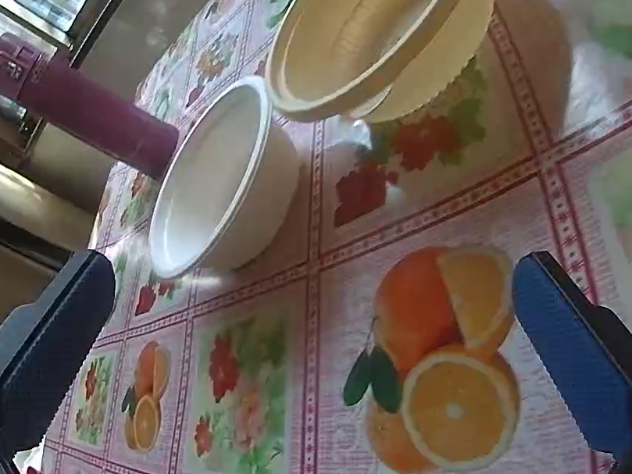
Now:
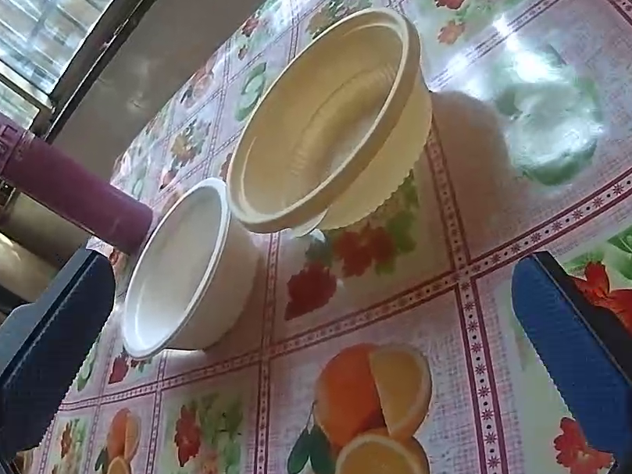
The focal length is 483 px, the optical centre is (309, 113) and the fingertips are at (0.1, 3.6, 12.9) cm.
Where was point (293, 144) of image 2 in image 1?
[335, 36]
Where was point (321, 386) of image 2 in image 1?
[381, 300]
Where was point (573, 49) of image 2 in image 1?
out of view
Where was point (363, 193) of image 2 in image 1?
[420, 80]
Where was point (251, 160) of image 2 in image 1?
[292, 50]
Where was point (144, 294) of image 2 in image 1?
[173, 209]
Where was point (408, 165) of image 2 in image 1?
[470, 49]
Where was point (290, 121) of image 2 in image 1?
[329, 15]
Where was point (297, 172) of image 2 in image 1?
[343, 60]
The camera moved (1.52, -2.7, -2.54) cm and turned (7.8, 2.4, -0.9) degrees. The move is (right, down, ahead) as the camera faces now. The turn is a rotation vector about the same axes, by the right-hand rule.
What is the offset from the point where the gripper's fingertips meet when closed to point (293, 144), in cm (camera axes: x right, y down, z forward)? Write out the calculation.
Match in image 1: (335, 36)
Lens distortion: small
With the camera's turn undone = (335, 36) rotated by (-7.8, -2.4, 0.9) degrees = (315, 103)
Disparity in y = 103 − 144 = -41 px
Pixels from centre = 103 − 113 = -10 px
Depth = (focal length × move down − pixels from centre × move ahead) / disparity = (483 × (-2.7) − (-10) × (-2.54)) / (-41) = (-1304.1 − 25.4) / (-41) = -1329.5 / (-41) = 32.4 cm
Right of the camera = (x − centre x) × depth / focal length = (293 − 309) × 32.4 / 483 = -1.1 cm
Down from the camera = (y − centre y) × depth / focal length = (144 − 113) × 32.4 / 483 = 2.1 cm
From the fingertips = (right, down, depth) − fingertips = (-1.1, 2.1, 32.4) − (0.1, 3.6, 12.9) = (-1.2, -1.5, 19.5) cm
Would the fingertips close on that exact spot? no
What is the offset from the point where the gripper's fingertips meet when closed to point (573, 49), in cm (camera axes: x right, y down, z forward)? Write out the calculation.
Match in image 1: out of view, so can't triangulate
Depth ≈ 20.6 cm
Right of the camera ≈ 12.7 cm
Down from the camera ≈ -3.1 cm
From the fingertips = (right, down, depth) − fingertips = (12.7, -3.1, 20.6) − (0.1, 3.6, 12.9) = (12.6, -6.7, 7.7) cm
Would the fingertips close on that exact spot? no
